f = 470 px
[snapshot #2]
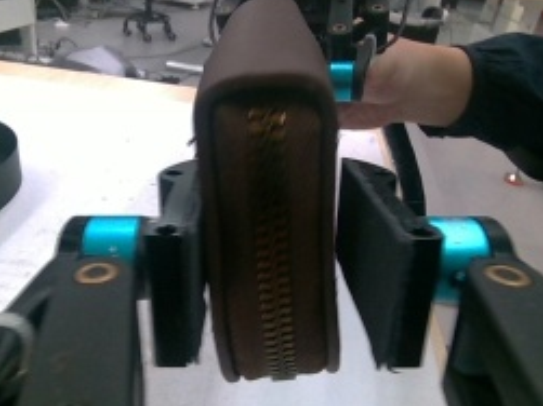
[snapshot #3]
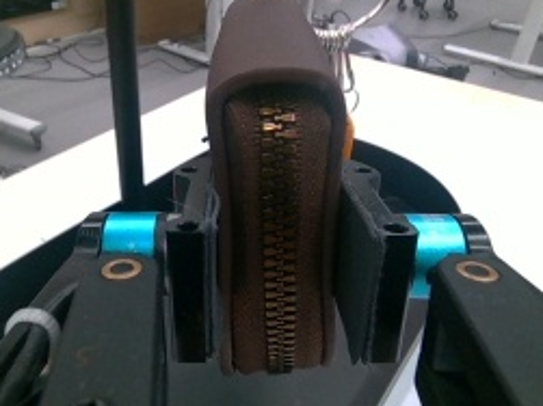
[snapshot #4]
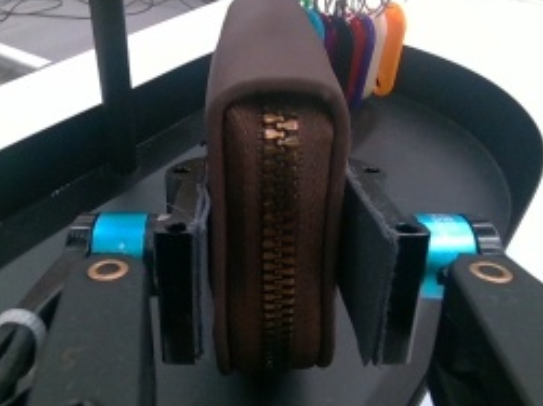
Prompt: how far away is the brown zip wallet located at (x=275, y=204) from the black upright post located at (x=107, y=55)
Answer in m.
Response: 0.113 m

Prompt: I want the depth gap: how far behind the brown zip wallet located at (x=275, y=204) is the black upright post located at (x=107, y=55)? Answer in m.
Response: 0.078 m

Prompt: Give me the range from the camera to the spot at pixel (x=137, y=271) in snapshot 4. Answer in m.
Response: 0.069 m

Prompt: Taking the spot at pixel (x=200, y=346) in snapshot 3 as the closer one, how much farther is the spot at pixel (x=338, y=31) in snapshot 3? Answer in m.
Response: 0.157 m

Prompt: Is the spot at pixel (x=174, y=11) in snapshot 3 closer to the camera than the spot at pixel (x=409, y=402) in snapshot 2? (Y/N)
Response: N

